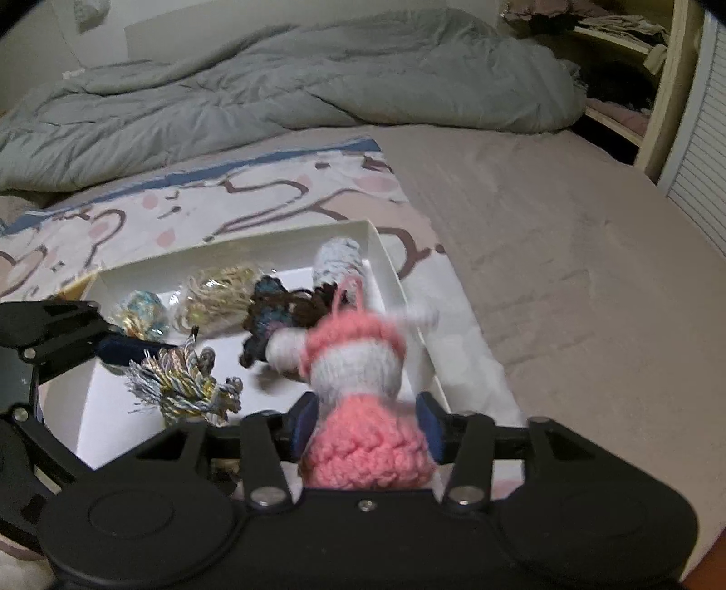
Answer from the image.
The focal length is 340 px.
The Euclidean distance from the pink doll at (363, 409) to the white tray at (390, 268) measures 18.3 centimeters.
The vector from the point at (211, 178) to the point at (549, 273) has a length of 54.0 centimeters.
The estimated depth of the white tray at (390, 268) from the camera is 28.1 centimeters.
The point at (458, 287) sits 31.3 centimeters from the camera.
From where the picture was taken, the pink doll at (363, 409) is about 11.4 centimeters away.
